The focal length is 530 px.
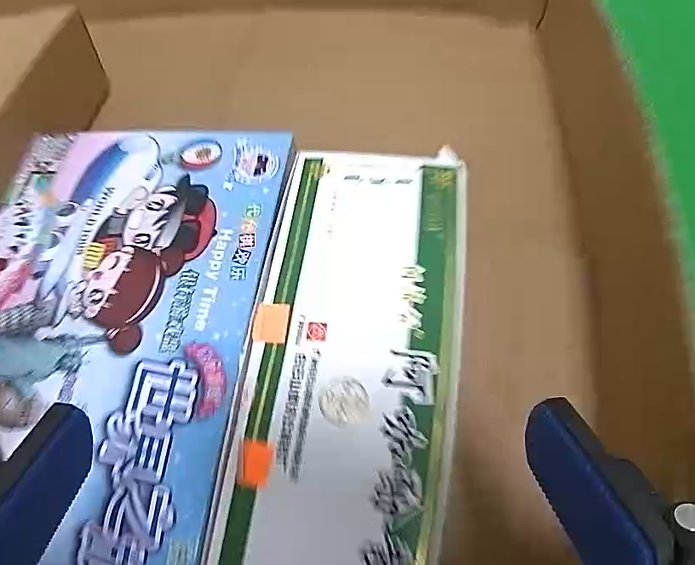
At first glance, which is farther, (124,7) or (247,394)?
(124,7)

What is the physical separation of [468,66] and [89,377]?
0.240 m

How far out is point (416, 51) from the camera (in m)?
0.274

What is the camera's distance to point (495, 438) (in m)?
0.176

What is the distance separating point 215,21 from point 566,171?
23.0 centimetres

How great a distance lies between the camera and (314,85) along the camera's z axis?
0.261 metres

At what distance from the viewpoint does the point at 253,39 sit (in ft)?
0.936

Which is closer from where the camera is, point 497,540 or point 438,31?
point 497,540

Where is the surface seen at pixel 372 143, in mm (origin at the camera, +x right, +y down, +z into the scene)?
(12, -64, 240)

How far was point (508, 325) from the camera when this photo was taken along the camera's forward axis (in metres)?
0.196

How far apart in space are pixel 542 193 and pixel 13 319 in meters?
0.224

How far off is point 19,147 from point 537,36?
291mm

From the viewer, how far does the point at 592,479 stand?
3.50 inches

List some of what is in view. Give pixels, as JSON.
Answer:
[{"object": "colourful blue cartoon game box", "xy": [136, 274]}, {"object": "white-and-green box", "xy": [358, 385]}]

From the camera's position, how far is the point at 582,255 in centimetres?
20.9

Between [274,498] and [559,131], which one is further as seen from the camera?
[559,131]

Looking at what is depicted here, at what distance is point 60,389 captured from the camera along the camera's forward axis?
0.151m

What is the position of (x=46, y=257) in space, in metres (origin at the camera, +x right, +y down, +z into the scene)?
(-0.113, -0.008, 0.175)
